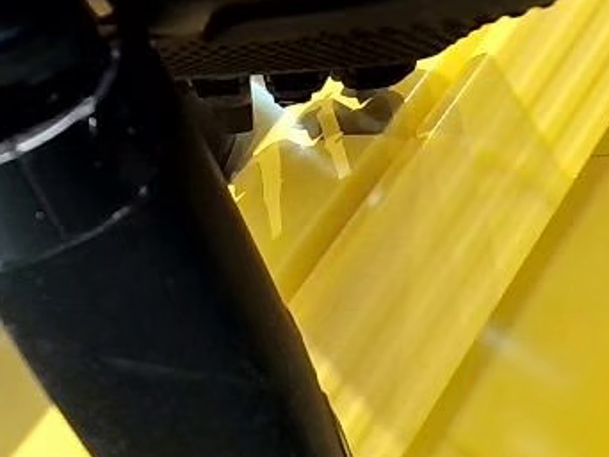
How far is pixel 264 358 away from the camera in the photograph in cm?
6.1

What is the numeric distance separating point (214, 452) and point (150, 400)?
0.010 meters

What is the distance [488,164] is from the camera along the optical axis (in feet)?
0.453

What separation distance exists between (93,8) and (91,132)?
0.54 inches

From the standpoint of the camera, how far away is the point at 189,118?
0.060m

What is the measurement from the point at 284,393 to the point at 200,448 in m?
0.011

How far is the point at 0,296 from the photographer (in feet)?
0.170

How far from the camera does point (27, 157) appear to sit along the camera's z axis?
0.154ft

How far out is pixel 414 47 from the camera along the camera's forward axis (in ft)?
0.228

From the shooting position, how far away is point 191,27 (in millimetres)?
57

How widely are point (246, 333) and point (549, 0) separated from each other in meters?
0.049

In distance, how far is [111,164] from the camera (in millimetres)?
50

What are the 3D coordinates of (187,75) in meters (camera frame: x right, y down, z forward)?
(-0.016, -0.021, 0.071)

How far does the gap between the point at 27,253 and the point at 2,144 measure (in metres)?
0.011

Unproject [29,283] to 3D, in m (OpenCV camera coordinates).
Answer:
(-0.027, 0.006, 0.050)

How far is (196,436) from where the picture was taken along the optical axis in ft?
0.195

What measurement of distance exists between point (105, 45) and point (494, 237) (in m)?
0.111

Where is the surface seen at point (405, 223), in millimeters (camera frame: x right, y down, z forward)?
(23, -1, 129)
